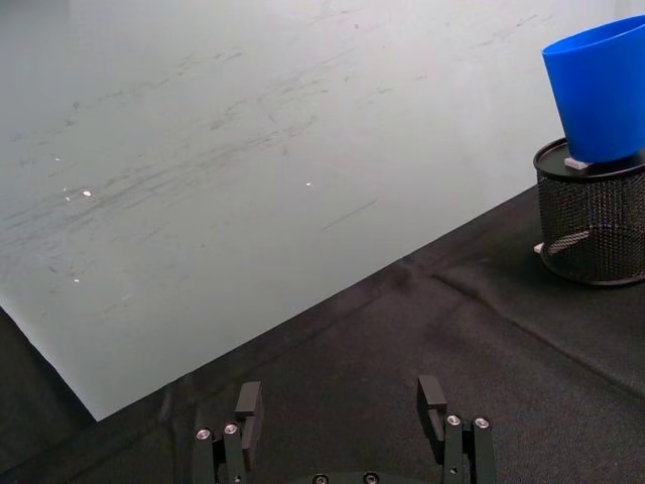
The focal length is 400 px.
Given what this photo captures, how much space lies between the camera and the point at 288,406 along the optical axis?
32.8cm

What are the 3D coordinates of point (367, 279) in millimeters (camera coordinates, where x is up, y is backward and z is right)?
(-50, -452, 49)

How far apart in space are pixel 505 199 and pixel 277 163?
521 mm

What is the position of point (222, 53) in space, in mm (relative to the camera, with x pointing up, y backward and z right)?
(280, -607, -157)

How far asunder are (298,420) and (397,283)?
17.6cm

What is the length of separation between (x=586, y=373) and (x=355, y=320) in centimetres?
19.7

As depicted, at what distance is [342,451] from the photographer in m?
0.273

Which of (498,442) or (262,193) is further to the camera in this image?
(262,193)

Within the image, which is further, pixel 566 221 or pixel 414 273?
pixel 414 273

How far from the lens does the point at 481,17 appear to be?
2.403 feet

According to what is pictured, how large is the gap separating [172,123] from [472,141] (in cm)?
56.8

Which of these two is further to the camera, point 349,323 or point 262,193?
point 262,193

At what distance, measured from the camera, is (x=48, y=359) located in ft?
2.135

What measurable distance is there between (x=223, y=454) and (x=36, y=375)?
0.599 m

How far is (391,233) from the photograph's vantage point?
0.802m

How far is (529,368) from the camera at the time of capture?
274 millimetres

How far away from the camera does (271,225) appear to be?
71.5 centimetres

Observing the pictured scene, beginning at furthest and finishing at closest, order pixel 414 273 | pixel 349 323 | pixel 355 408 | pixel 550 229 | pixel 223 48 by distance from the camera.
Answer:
pixel 223 48
pixel 414 273
pixel 349 323
pixel 550 229
pixel 355 408

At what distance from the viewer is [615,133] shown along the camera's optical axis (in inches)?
10.38

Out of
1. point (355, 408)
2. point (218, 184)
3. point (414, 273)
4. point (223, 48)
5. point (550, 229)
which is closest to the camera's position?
point (355, 408)

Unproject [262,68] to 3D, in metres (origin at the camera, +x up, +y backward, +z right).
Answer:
(0.268, -0.632, -0.099)

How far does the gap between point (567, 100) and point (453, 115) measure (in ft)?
1.743

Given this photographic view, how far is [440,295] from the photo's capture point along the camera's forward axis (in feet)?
1.244
